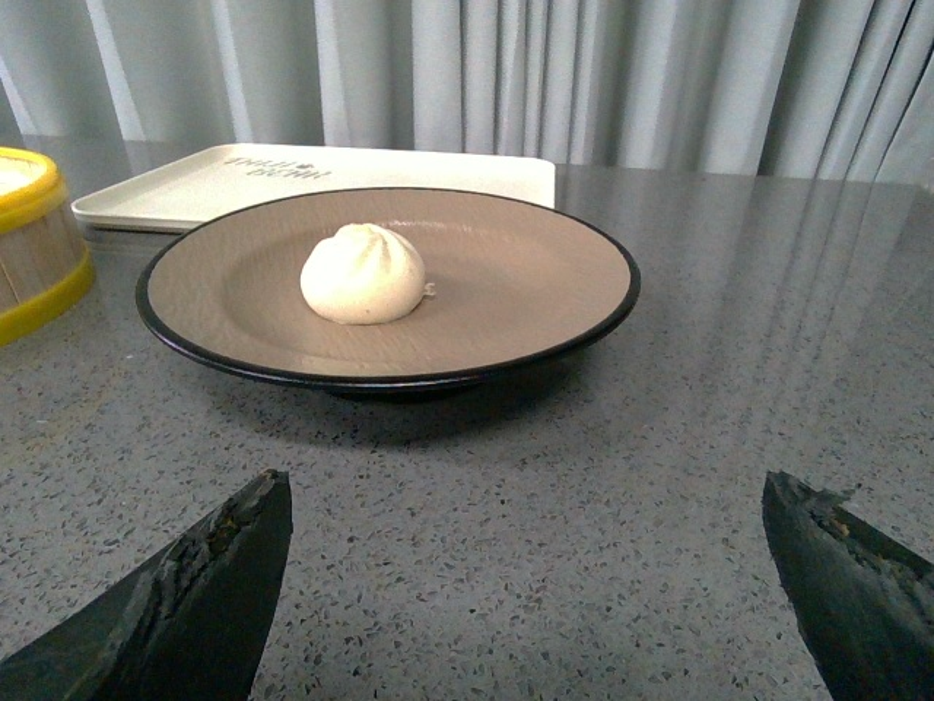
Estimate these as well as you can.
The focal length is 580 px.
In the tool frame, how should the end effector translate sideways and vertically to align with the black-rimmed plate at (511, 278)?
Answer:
right by 14 millimetres, down by 48 millimetres
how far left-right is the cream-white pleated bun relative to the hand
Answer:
left by 53 millimetres
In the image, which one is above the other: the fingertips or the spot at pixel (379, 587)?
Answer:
the fingertips
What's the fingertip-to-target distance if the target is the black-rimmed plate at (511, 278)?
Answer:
219 millimetres
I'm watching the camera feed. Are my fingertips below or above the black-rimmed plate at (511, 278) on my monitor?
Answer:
below
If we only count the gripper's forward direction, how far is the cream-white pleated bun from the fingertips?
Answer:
160 millimetres
